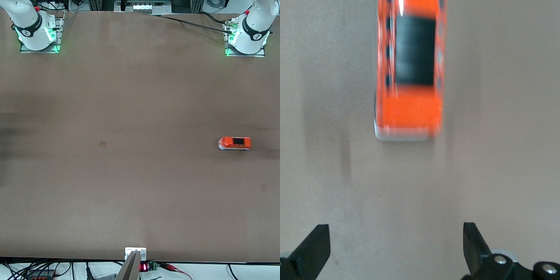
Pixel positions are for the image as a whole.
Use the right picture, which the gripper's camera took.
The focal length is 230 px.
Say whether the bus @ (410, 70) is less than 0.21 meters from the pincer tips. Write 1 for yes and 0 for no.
1
